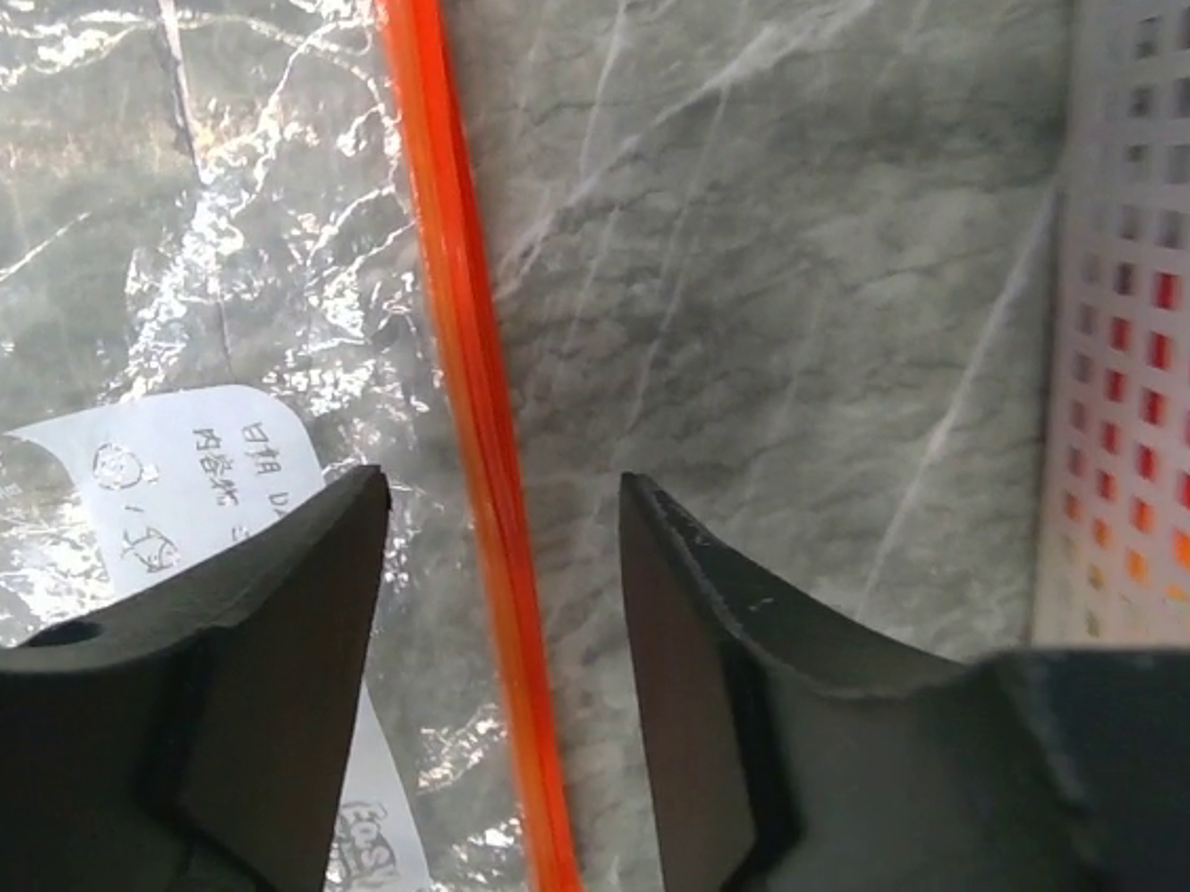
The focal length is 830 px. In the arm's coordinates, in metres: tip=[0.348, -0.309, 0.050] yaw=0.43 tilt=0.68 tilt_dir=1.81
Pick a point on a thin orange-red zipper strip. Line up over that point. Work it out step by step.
Thin orange-red zipper strip: at (501, 533)
Where the gripper would land: (485, 437)
Error right in the image ≈ 0.004 m
Error up in the image ≈ -0.023 m
Image right, in the arm's axes = (cos(yaw), sin(yaw)) = (cos(0.43), sin(0.43)) = (0.909, 0.417)
Image up, in the arm's axes = (-sin(yaw), cos(yaw)) = (-0.417, 0.909)
Move = error right * image right + error up * image up = 0.004 * (0.909, 0.417) + (-0.023) * (-0.417, 0.909) = (0.013, -0.019) m
Goal = tip + move = (0.348, -0.309) + (0.013, -0.019) = (0.361, -0.328) m
Distance to move = sqrt(0.013^2 + (-0.019)^2) = 0.023 m
Lined up before moving (within 0.02 m)? 0.023 >= 0.02, so no
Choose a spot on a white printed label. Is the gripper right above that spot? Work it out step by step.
White printed label: at (182, 474)
Where the gripper would land: (485, 437)
Error right in the image ≈ -0.066 m
Error up in the image ≈ -0.007 m
Image right, in the arm's axes = (cos(yaw), sin(yaw)) = (cos(0.43), sin(0.43)) = (0.909, 0.417)
Image up, in the arm's axes = (-sin(yaw), cos(yaw)) = (-0.417, 0.909)
Move = error right * image right + error up * image up = -0.066 * (0.909, 0.417) + (-0.007) * (-0.417, 0.909) = (-0.057, -0.034) m
Goal = tip + move = (0.348, -0.309) + (-0.057, -0.034) = (0.291, -0.343) m
Distance to move = sqrt((-0.057)^2 + (-0.034)^2) = 0.066 m
Lined up (within 0.02 m)? 0.066 >= 0.02, so no
